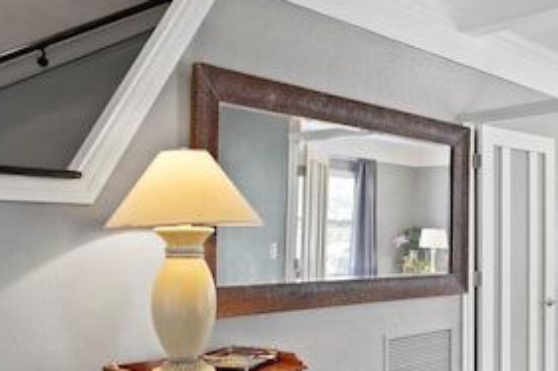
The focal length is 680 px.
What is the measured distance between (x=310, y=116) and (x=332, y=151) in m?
0.23

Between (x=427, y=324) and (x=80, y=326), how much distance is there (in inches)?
78.5

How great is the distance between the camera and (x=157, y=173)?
92.8 inches

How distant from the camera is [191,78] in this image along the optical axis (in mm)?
2819

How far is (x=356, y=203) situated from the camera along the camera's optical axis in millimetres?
3442

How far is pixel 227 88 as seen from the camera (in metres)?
2.89

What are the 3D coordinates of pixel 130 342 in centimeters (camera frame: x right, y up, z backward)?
(-55, -59, -263)

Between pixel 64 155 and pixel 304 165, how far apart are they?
1056mm

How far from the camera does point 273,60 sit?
3.10 metres

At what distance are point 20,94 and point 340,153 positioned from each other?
1.43m

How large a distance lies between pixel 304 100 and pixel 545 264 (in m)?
2.34

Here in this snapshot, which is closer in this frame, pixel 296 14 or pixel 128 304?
pixel 128 304

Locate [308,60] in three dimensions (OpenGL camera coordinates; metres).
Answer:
(0.15, 0.58, -3.24)

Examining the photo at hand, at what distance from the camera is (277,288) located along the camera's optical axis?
302cm

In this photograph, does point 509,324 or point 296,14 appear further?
point 509,324

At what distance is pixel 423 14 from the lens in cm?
373

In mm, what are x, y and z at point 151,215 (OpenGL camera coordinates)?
(-395, -100, -2264)

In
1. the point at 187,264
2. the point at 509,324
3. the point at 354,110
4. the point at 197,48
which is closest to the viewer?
the point at 187,264

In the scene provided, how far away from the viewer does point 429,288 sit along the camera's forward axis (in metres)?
3.74

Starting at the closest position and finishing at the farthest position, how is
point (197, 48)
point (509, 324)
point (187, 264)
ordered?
point (187, 264) < point (197, 48) < point (509, 324)

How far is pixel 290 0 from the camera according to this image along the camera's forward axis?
318 cm

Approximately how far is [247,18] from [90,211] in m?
1.07

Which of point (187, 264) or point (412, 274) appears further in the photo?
point (412, 274)
